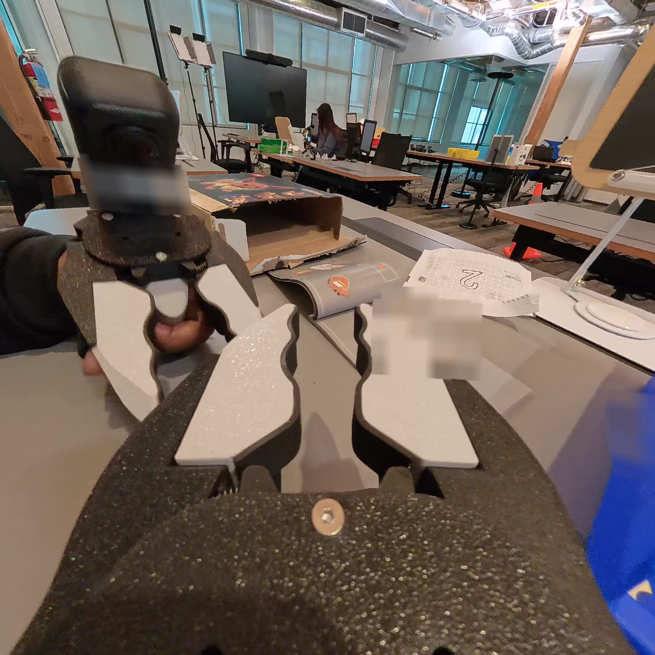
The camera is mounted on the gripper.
Give the depth of the spot at (2,331) relative to the camera. Roughly is fine. -> 9 in
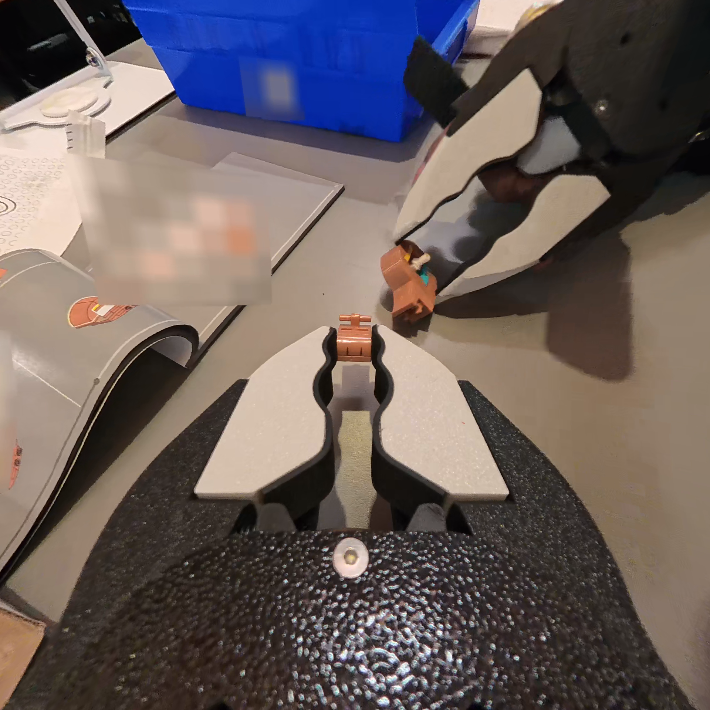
Give the depth of the round brown toy build at (407,282) relative to the camera. Roughly is fine. -> 7 in
